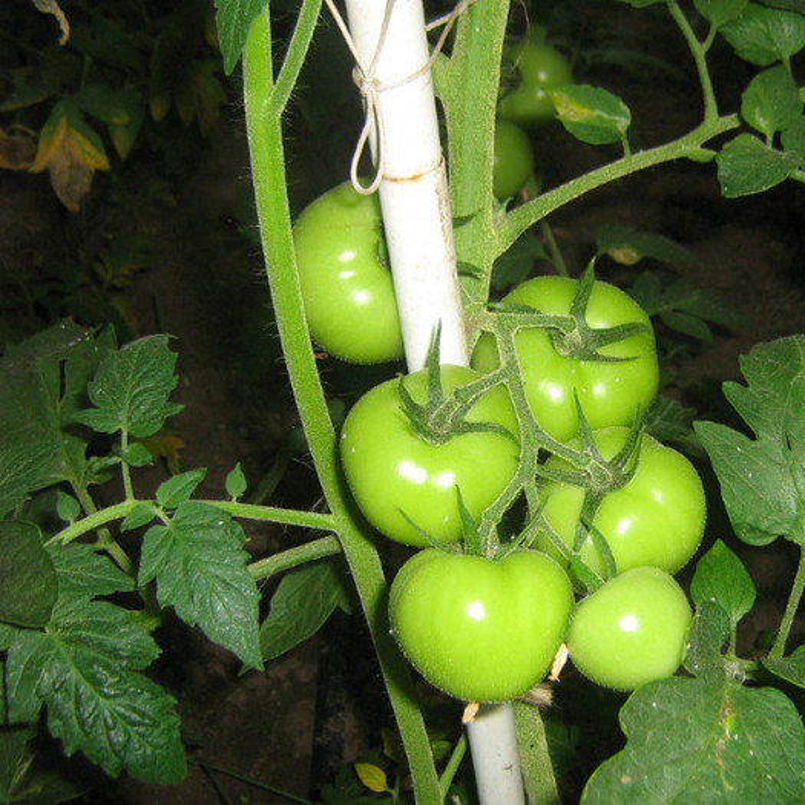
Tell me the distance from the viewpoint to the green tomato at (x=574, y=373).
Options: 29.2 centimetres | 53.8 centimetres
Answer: 53.8 centimetres
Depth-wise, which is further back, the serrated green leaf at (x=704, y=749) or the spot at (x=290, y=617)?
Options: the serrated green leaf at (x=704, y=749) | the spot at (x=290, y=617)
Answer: the spot at (x=290, y=617)
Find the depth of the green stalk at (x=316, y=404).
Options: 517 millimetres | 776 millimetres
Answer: 517 millimetres
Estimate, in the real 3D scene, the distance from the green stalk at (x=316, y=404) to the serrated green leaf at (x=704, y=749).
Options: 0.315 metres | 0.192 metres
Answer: 0.192 metres
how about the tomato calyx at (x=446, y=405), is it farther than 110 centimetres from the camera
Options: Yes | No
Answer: No
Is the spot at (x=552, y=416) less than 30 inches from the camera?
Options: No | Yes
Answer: Yes
